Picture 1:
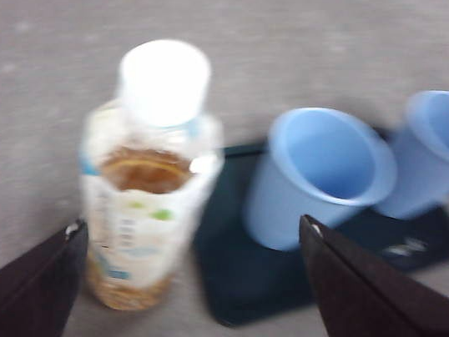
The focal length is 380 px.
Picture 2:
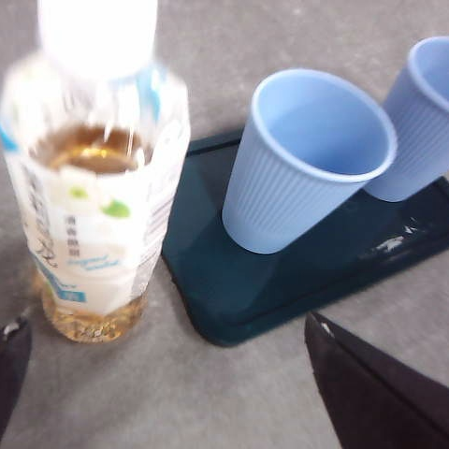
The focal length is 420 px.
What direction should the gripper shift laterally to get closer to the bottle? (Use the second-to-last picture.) left
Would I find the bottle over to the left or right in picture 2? left
